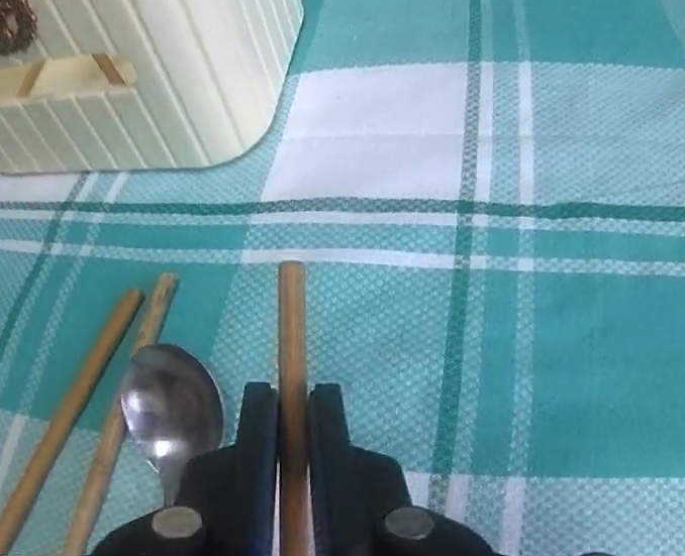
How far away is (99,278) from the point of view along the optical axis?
0.230m

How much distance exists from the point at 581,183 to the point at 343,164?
0.301 ft

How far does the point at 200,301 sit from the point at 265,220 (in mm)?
39

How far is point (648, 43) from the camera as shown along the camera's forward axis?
0.246 meters

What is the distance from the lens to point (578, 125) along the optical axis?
0.751 feet

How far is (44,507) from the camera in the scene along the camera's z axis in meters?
0.183

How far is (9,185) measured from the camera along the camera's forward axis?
0.892 ft

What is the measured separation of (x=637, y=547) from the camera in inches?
5.85

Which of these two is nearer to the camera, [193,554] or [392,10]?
[193,554]

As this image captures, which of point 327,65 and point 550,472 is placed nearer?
point 550,472

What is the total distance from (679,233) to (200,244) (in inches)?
6.95

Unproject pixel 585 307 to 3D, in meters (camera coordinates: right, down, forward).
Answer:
(0.079, 0.010, 0.191)

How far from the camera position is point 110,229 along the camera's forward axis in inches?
9.56

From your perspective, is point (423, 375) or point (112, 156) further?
point (112, 156)

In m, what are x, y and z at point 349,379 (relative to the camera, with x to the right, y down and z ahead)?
(0.002, 0.032, 0.193)

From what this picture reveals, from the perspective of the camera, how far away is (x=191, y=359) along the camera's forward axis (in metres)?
0.178
